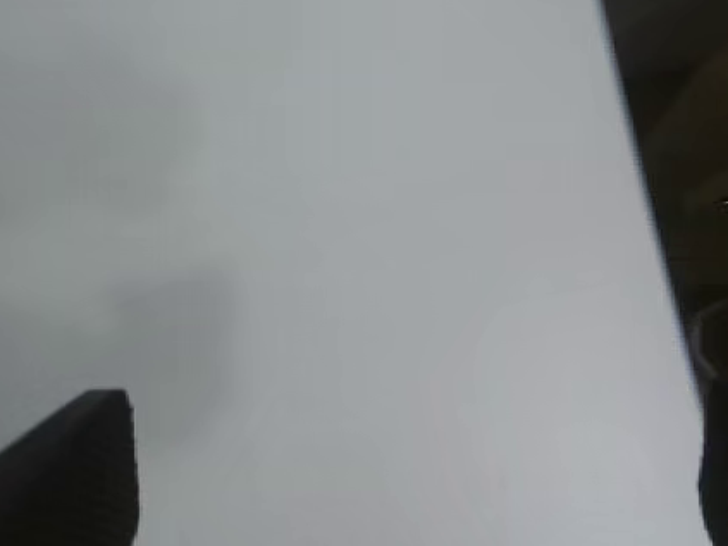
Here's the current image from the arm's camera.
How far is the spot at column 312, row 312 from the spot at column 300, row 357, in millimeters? Around 20 millimeters.
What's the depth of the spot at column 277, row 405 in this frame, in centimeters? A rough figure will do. Somewhere near 37 centimeters.
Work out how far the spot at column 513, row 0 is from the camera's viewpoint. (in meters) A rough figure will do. Approximately 0.41 meters.
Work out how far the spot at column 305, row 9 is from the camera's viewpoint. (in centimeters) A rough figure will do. Roughly 40 centimeters.
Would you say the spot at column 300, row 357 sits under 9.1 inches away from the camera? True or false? False.
